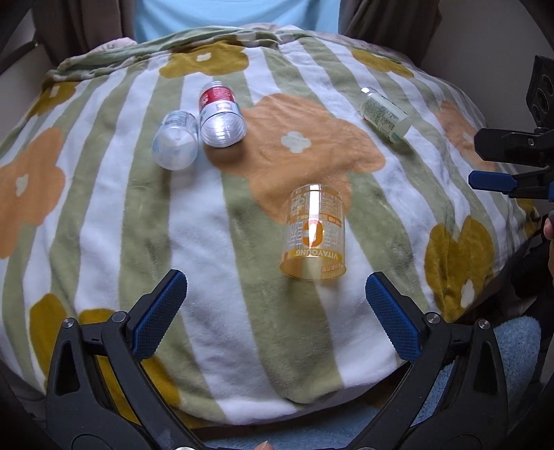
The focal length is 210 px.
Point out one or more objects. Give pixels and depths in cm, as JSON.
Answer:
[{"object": "striped blanket", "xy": [215, 242], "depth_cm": 21.3}, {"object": "cup", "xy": [316, 233], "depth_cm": 17.2}, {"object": "green-labelled bottle", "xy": [384, 114], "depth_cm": 30.5}, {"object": "blue-labelled bottle", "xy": [176, 140], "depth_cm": 22.4}, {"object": "red-labelled bottle", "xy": [221, 115], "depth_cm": 25.2}]

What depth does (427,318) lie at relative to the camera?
6.2 cm

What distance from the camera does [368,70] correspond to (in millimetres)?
460

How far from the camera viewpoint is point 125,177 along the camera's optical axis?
0.247 metres

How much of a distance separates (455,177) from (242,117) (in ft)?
1.386

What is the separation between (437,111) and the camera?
0.434m

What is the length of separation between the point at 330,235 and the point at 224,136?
20.1 centimetres

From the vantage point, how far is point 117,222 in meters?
0.210

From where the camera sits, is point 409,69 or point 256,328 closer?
point 256,328

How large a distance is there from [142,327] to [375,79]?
0.640 m

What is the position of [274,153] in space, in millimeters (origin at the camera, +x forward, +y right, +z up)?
(297, -2, 83)

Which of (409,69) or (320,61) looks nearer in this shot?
(320,61)

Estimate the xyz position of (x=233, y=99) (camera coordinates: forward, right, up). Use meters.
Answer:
(0.282, -0.064, 0.167)

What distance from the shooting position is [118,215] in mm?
216

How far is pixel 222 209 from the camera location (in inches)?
9.21

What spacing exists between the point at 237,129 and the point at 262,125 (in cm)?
6.4

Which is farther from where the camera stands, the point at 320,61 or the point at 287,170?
the point at 320,61

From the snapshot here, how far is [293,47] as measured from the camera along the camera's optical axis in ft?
1.658
